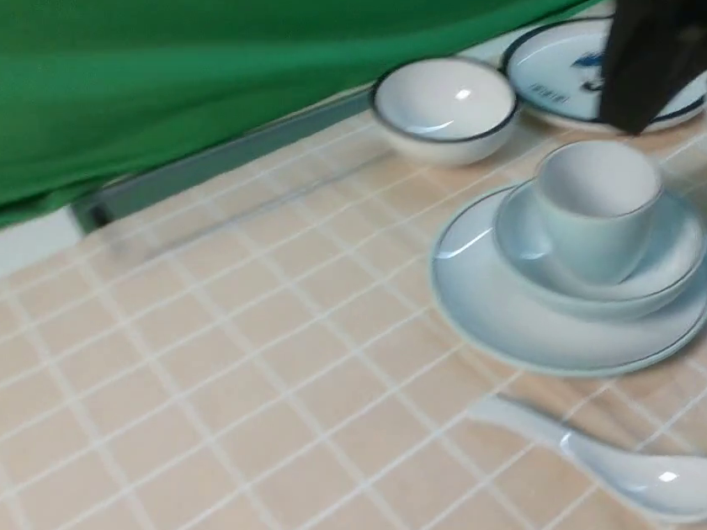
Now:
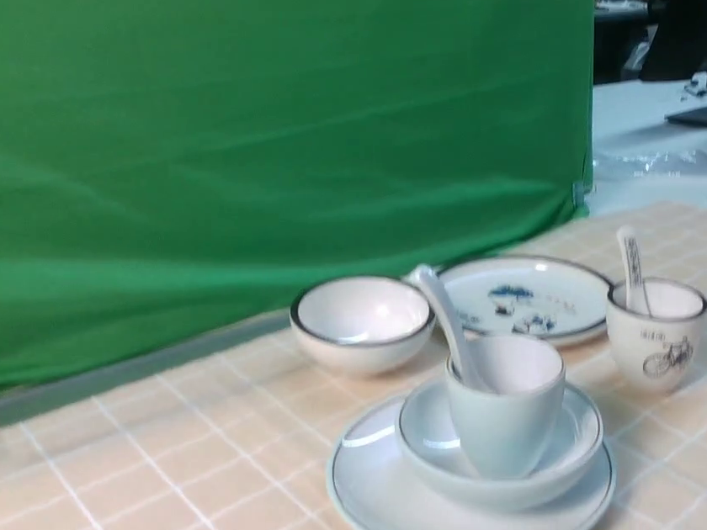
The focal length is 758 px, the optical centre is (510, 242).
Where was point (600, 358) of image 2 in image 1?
[696, 143]
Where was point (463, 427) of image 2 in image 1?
[557, 239]
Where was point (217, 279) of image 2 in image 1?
[293, 59]
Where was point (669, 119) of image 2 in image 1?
out of view
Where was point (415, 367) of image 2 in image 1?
[503, 155]
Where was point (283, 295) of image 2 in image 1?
[359, 71]
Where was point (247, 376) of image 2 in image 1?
[337, 164]
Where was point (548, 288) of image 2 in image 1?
hidden
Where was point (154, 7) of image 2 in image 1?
out of view
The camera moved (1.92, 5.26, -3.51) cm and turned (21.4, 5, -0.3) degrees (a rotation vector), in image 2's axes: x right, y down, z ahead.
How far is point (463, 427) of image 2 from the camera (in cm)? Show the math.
Same point in image 1: (557, 239)
Lens distortion: small
Without the rotation = (557, 239) rotated by (-21.4, -5, 0.3) degrees = (490, 536)
Parallax in y = 536 − 427 = 109 px
Pixels from centre = 536 − 242 = 294 px
Depth = (focal length × move down − pixels from centre × move ahead) / parallax = (758 × 5.26 − 294 × (-3.51)) / 109 = (3987.08 − (-1031.94)) / 109 = 5019.02 / 109 = 46.0 cm
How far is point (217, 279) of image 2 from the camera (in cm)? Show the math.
Same point in image 1: (293, 59)
Lens distortion: small
Without the rotation = (293, 59) rotated by (-21.4, -5, 0.3) degrees = (224, 344)
Parallax in y = 344 − 279 = 65 px
Pixels from centre = 344 − 242 = 102 px
Depth = (focal length × move down − pixels from centre × move ahead) / parallax = (758 × 5.26 − 102 × (-3.51)) / 65 = (3987.08 − (-358.02)) / 65 = 4345.1 / 65 = 66.8 cm
